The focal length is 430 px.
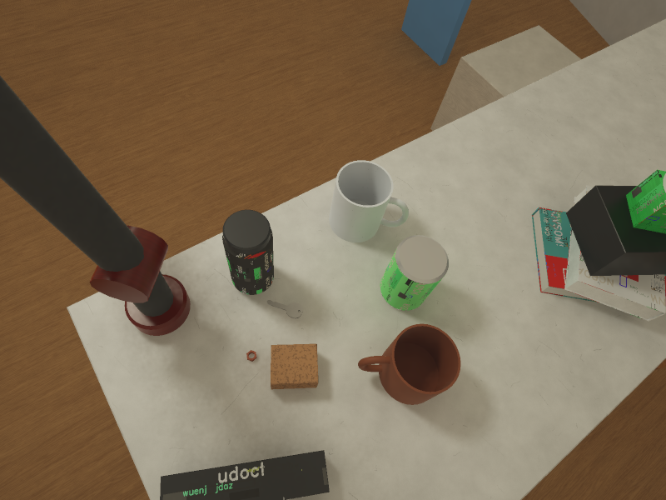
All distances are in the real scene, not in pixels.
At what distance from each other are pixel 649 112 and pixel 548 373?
692 mm

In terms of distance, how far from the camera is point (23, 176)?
31.8 centimetres

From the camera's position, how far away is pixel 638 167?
33.76 inches

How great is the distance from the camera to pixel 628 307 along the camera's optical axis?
0.656 metres

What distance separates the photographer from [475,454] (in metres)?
0.568

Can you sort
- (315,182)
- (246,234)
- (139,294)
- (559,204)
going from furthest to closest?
(315,182)
(559,204)
(246,234)
(139,294)

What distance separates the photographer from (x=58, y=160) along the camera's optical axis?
333 millimetres

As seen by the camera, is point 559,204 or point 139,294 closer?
point 139,294

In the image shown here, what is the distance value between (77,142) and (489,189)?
69.48 inches

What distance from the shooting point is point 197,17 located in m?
2.295

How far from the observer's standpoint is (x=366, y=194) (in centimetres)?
71.8

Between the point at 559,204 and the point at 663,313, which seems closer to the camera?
the point at 663,313

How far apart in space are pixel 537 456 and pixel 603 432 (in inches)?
46.82

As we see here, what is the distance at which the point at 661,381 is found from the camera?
1.603 metres

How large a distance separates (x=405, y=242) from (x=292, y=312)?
0.196 metres

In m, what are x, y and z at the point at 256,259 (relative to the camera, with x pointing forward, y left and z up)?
(0.539, 0.096, -0.012)

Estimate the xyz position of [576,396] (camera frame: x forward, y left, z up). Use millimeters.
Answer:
(621, -355, -213)

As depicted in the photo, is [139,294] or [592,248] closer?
[139,294]

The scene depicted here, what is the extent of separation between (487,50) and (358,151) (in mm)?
674

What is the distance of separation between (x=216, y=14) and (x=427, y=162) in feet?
6.748

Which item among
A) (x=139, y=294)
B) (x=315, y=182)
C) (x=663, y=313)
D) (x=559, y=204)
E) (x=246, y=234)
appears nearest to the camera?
(x=139, y=294)

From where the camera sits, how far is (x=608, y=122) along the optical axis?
91.2 centimetres

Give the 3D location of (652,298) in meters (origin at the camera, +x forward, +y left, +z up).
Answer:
(0.643, -0.481, -0.073)
